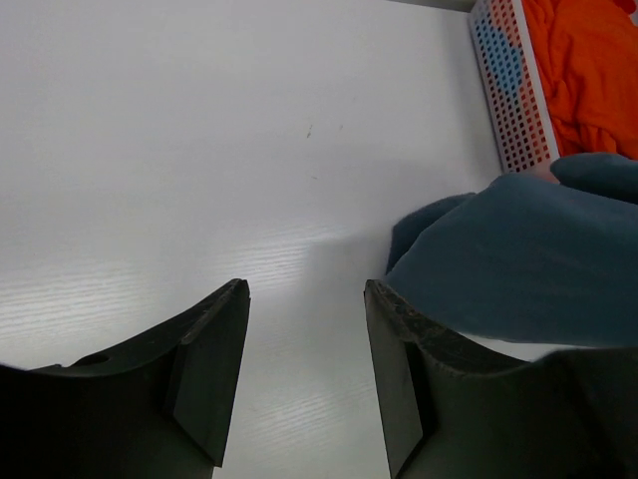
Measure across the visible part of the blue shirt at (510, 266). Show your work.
Actual span ≈ 13.3 cm
Edges: (510, 174), (510, 341)
Apparent span = 341 - 174 = 167 px
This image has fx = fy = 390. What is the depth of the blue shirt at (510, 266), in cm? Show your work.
Distance from the camera = focal length · actual span / apparent span = 390 · 13.3 / 167 = 31.1 cm
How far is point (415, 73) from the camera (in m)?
0.526
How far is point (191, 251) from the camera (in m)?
0.376
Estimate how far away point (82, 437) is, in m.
0.051
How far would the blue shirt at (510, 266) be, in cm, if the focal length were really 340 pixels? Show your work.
Distance from the camera = focal length · actual span / apparent span = 340 · 13.3 / 167 = 27.1 cm
